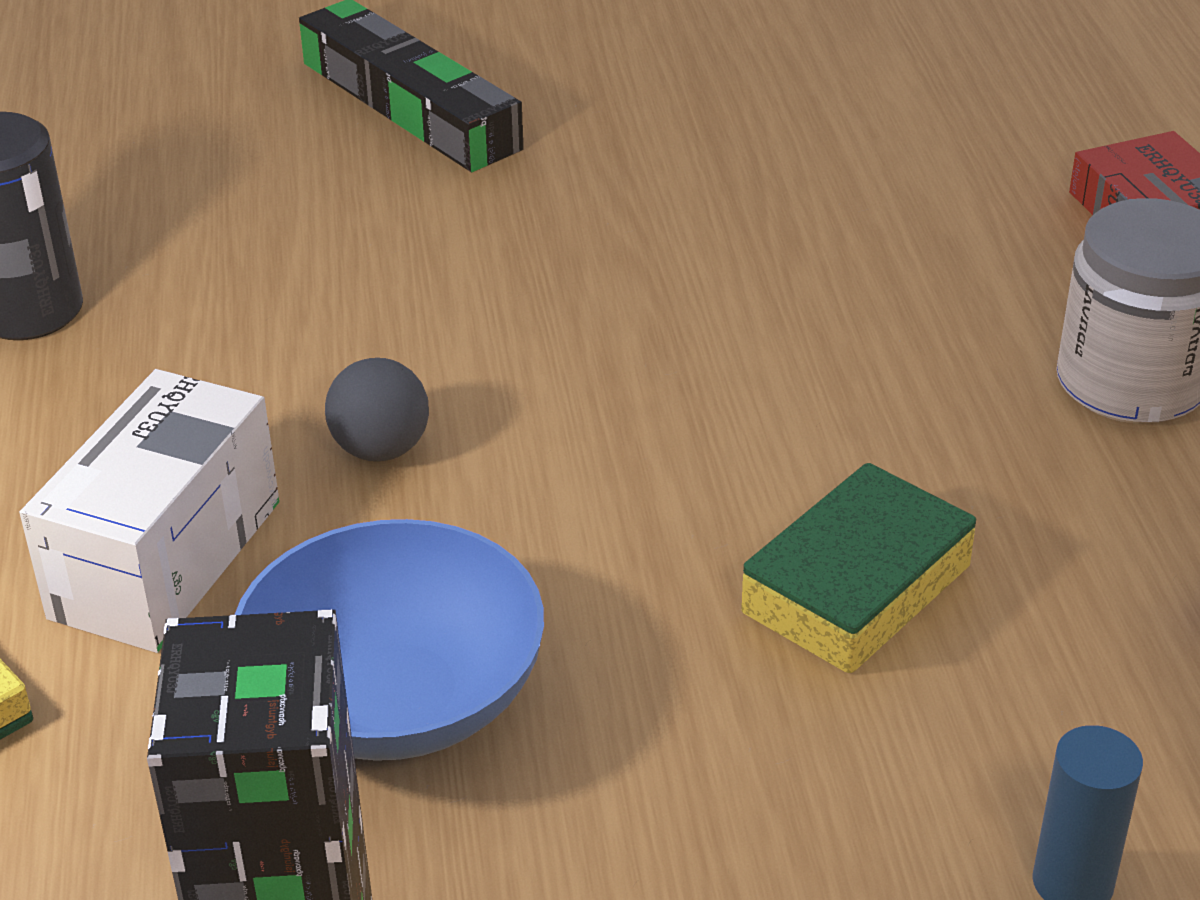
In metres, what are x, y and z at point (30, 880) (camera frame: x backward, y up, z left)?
(-0.911, -0.191, 0.252)

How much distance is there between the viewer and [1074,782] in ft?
2.773

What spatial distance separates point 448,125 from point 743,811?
59.3cm

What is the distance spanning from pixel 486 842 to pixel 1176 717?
33.4 cm

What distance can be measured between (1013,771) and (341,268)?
21.56 inches

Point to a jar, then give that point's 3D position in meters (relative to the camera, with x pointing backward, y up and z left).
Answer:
[1135,313], at (-1.102, 0.073, -0.287)

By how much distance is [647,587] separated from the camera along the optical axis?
1054mm

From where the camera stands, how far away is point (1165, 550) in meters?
1.071

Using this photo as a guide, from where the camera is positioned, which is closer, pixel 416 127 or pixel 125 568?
pixel 125 568

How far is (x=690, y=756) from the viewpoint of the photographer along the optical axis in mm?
964

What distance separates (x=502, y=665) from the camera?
0.992 meters

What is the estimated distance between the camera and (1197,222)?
1.126 meters

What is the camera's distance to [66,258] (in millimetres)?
1214

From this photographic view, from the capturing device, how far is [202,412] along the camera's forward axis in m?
1.051

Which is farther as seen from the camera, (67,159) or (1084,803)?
(67,159)

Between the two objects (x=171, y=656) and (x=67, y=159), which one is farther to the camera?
(x=67, y=159)

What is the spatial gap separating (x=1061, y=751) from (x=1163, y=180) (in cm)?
54.9

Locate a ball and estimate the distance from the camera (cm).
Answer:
(376, 409), 109.6 cm

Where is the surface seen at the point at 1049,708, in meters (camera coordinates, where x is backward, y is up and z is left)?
(-0.985, -0.124, -0.215)
